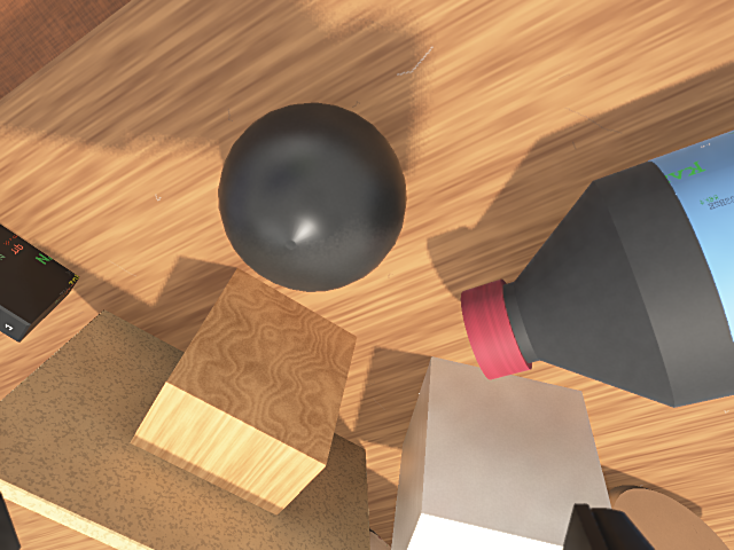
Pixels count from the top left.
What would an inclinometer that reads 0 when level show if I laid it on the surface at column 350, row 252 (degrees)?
Approximately 36°

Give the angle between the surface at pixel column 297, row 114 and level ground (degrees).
Approximately 81°

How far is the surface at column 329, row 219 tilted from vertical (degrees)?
Approximately 67°

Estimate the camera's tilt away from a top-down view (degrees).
Approximately 34°

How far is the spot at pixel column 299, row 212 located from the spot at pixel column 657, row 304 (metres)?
Approximately 0.090 m

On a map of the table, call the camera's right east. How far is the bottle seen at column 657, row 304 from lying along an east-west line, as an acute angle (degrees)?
Approximately 26°

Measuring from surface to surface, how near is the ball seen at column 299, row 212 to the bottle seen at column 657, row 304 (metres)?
Approximately 0.027 m

